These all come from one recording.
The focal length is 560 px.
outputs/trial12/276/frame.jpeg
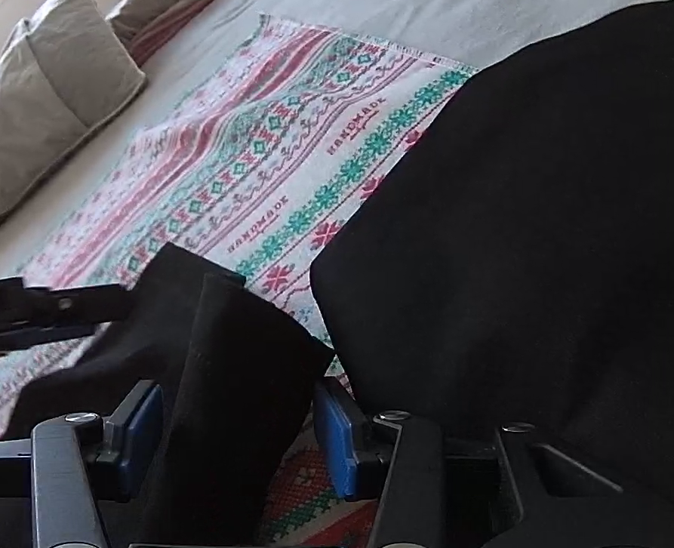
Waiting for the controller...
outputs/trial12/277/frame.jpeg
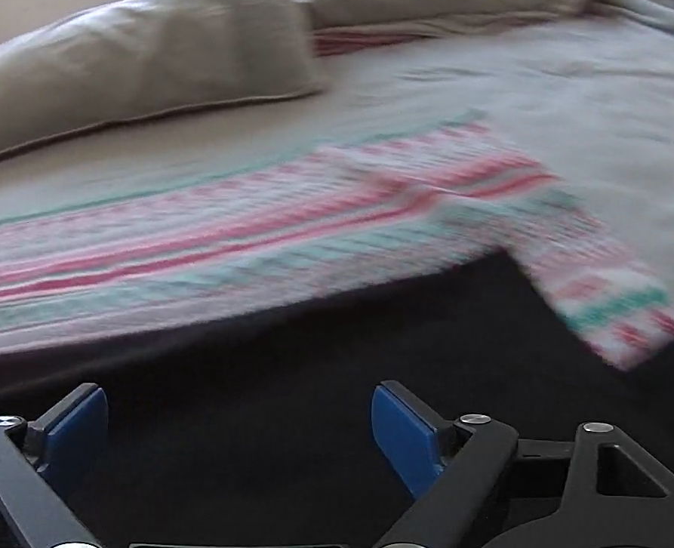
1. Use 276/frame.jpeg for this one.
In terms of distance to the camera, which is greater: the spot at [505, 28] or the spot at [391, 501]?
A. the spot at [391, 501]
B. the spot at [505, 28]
B
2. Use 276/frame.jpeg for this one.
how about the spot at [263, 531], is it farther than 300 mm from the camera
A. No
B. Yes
A
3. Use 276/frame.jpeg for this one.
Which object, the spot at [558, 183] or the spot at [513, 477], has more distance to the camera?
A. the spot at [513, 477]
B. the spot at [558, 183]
B
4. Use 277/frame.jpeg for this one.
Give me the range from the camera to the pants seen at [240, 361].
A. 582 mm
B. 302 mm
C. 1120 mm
B
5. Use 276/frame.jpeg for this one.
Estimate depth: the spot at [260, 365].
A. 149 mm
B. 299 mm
A
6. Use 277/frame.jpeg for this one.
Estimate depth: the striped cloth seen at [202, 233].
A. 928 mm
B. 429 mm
B
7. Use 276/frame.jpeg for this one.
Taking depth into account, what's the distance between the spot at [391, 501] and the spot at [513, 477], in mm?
20 mm
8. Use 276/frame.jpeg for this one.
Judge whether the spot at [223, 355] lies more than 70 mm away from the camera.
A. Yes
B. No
A
